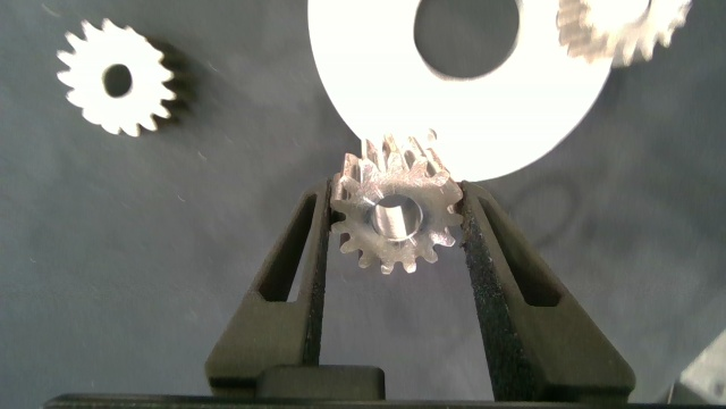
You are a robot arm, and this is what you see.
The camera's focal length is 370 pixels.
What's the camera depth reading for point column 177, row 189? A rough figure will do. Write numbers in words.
Nineteen centimetres
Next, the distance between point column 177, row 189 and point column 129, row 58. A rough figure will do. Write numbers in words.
Six centimetres
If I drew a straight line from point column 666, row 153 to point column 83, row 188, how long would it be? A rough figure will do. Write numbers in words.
Thirty centimetres
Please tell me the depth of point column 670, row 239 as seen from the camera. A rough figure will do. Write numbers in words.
Twenty centimetres
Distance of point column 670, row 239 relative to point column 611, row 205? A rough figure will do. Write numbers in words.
Four centimetres
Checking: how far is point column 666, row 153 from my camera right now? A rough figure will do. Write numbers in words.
Nineteen centimetres
